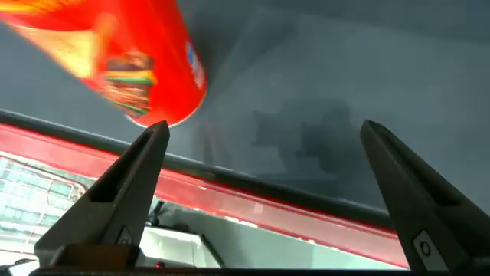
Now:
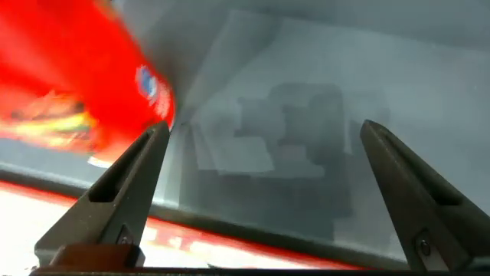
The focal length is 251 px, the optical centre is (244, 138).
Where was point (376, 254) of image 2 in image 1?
[368, 213]
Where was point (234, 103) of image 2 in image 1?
[254, 84]
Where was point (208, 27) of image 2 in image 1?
[235, 22]
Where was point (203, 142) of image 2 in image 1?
[226, 114]
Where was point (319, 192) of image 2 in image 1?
[322, 159]
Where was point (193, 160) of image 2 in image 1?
[217, 128]
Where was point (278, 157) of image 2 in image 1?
[288, 129]
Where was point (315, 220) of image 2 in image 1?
[318, 182]
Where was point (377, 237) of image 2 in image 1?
[370, 198]
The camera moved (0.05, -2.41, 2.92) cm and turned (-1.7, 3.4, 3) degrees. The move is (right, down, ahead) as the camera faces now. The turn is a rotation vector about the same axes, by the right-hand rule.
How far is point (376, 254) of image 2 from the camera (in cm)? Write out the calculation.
Same point in image 1: (368, 213)
Lens distortion: small
Without the rotation = (368, 213) rotated by (1.7, -3.4, -3) degrees = (352, 197)
Parallax in y = 197 - 254 = -57 px
Pixels from centre = 197 - 138 = 59 px
Depth = (focal length · move down - pixels from centre · move ahead) / parallax = (251 · (-2.41) - 59 · 2.92) / (-57) = (-604.91 - 172.28) / (-57) = -777.19 / (-57) = 13.6 cm
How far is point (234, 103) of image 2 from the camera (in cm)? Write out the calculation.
Same point in image 1: (254, 84)
Lens distortion: small
Without the rotation = (254, 84) rotated by (1.7, -3.4, -3) degrees = (236, 76)
Parallax in y = 76 - 103 = -27 px
Pixels from centre = 76 - 138 = -62 px
Depth = (focal length · move down - pixels from centre · move ahead) / parallax = (251 · (-2.41) - (-62) · 2.92) / (-27) = (-604.91 - (-181.04)) / (-27) = -423.87 / (-27) = 15.7 cm
